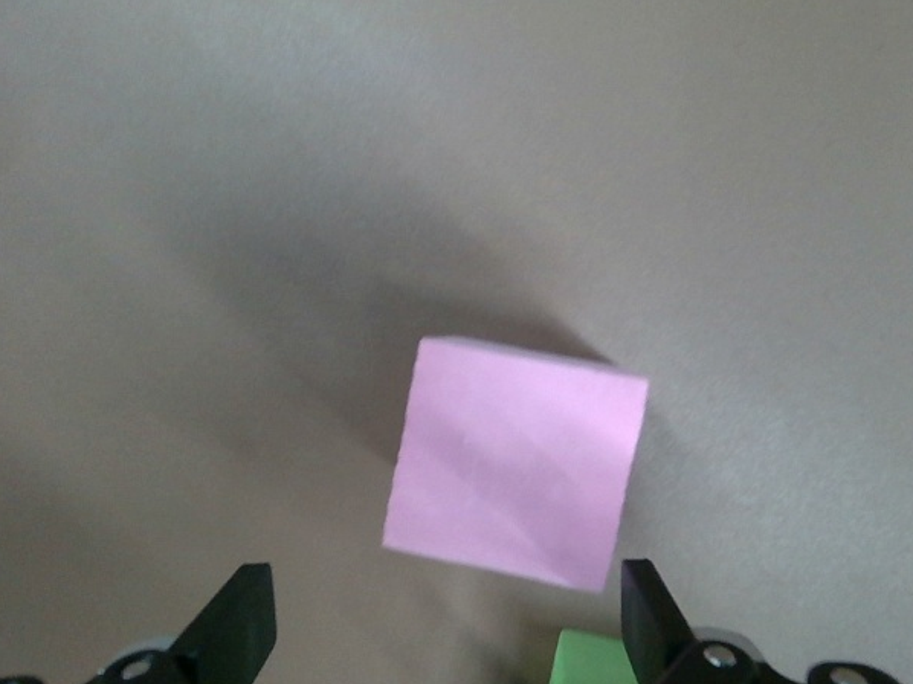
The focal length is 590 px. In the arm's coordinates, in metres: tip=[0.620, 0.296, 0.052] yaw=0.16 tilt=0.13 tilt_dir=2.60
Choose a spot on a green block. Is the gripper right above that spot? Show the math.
Green block: at (594, 678)
Going straight down, the gripper lands at: (448, 568)
Offset right in the image ≈ 0.042 m
Offset up in the image ≈ -0.046 m
Image right, in the arm's axes = (cos(yaw), sin(yaw)) = (cos(0.16), sin(0.16)) = (0.987, 0.159)
Image up, in the arm's axes = (-sin(yaw), cos(yaw)) = (-0.159, 0.987)
Move = offset right * image right + offset up * image up = 0.042 * (0.987, 0.159) + (-0.046) * (-0.159, 0.987) = (0.049, -0.039) m
Target = tip + move = (0.620, 0.296) + (0.049, -0.039) = (0.669, 0.257) m
Length of the move = sqrt(0.049^2 + (-0.039)^2) = 0.063 m
Lined up (within 0.02 m)? 0.063 >= 0.02, so no
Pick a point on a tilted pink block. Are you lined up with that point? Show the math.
Tilted pink block: at (515, 461)
Going straight down, the gripper lands at: (448, 568)
Offset right in the image ≈ 0.019 m
Offset up in the image ≈ 0.030 m
Image right, in the arm's axes = (cos(yaw), sin(yaw)) = (cos(0.16), sin(0.16)) = (0.987, 0.159)
Image up, in the arm's axes = (-sin(yaw), cos(yaw)) = (-0.159, 0.987)
Move = offset right * image right + offset up * image up = 0.019 * (0.987, 0.159) + 0.030 * (-0.159, 0.987) = (0.014, 0.033) m
Target = tip + move = (0.620, 0.296) + (0.014, 0.033) = (0.634, 0.329) m
Length of the move = sqrt(0.014^2 + 0.033^2) = 0.036 m
Lined up (within 0.02 m)? 0.036 >= 0.02, so no
